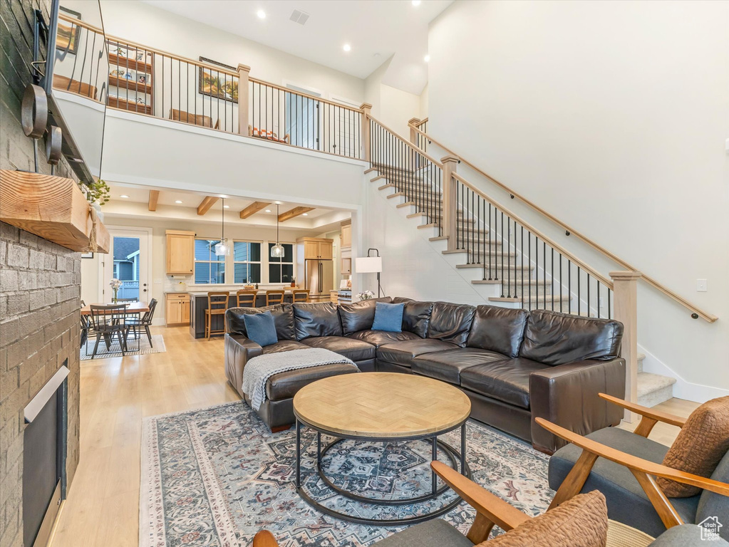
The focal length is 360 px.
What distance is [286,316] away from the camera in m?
4.18

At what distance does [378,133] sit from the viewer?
670cm

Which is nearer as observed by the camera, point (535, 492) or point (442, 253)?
point (535, 492)

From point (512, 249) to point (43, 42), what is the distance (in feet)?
17.4

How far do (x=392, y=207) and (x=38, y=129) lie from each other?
5244mm

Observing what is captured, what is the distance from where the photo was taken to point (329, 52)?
26.1ft

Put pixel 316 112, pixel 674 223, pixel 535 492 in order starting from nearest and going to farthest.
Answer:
pixel 535 492 < pixel 674 223 < pixel 316 112

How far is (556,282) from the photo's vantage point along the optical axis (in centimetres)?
480

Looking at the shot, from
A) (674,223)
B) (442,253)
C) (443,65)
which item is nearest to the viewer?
(674,223)

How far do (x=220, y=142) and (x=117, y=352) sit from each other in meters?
3.63

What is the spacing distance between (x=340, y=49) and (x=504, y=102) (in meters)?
4.30

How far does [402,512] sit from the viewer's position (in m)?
1.79

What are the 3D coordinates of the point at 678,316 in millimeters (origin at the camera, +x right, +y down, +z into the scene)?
(3162, 434, 3584)

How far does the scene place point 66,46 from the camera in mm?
1275

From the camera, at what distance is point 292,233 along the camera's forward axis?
11.0 metres

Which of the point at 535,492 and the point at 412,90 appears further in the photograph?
the point at 412,90

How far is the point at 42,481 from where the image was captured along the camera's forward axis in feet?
4.92

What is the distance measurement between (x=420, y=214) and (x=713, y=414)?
4.44 meters

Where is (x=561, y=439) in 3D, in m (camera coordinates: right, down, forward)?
(1.28, 1.08, 2.32)

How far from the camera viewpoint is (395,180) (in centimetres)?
637

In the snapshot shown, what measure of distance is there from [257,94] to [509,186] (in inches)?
210

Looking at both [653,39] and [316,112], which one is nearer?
[653,39]

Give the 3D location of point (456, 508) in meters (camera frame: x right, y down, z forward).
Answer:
(0.47, 1.20, 1.82)
